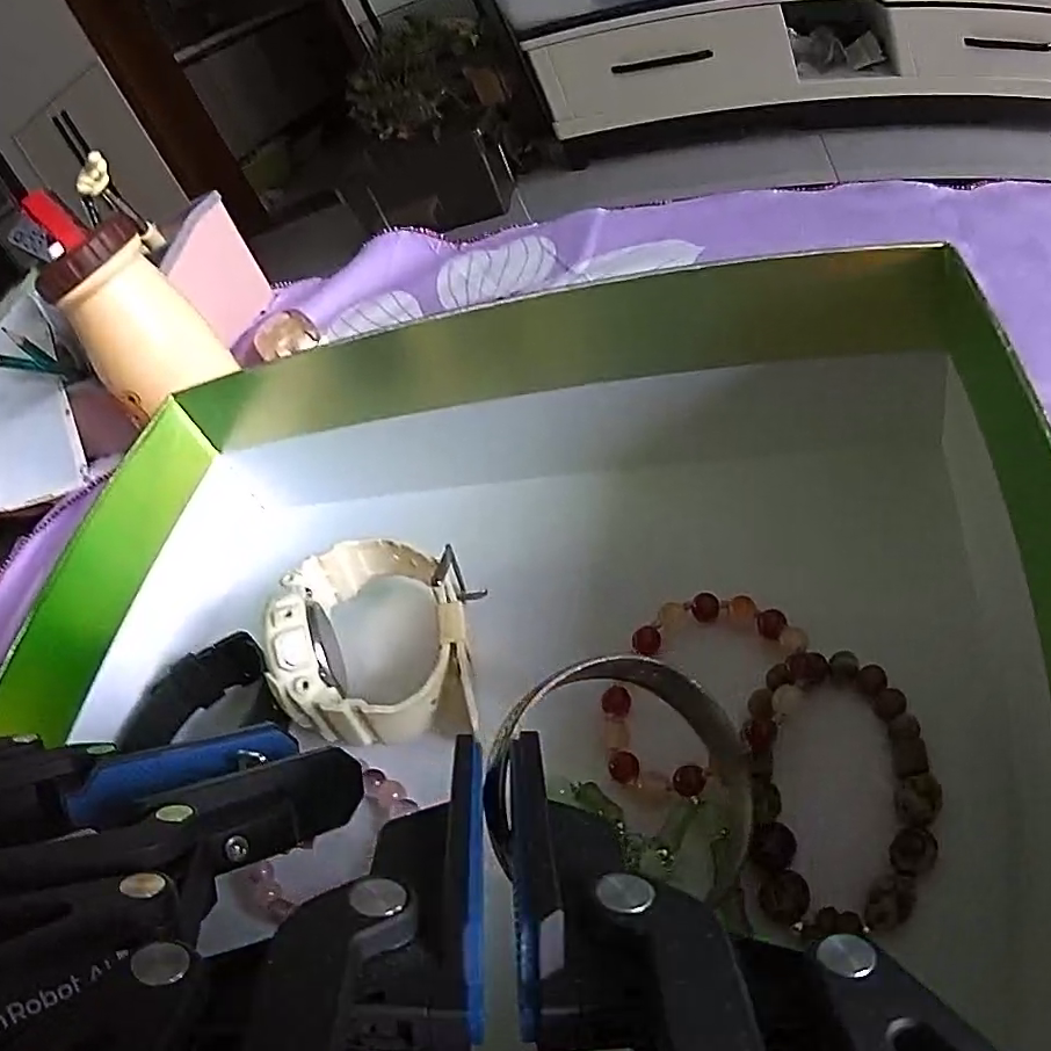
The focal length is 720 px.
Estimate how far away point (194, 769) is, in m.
0.15
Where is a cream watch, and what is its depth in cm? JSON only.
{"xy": [307, 680], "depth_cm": 18.8}
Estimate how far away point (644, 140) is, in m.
1.48
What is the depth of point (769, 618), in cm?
17.8
